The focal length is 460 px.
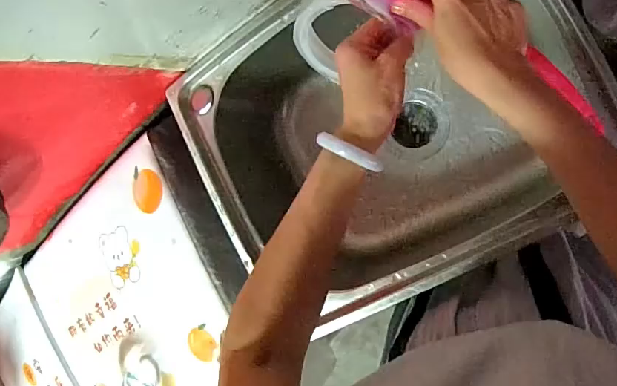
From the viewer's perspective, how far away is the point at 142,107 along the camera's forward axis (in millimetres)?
611

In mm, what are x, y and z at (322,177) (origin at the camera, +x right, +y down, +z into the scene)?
(11, -12, 366)

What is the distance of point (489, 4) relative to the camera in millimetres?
306

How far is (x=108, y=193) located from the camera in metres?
0.70

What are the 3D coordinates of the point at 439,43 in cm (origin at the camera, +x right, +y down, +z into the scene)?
(9.3, -11.5, 32.1)

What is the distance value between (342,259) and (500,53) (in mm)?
483

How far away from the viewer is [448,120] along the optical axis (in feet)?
2.12

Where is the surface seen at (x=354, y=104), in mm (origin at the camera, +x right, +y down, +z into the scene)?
(35, -71, 362)

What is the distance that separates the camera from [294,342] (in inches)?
13.62

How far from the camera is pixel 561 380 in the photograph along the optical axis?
22.3cm

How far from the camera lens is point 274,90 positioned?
694 millimetres

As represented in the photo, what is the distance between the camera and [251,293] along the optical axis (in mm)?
351

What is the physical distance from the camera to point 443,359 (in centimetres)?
29.5
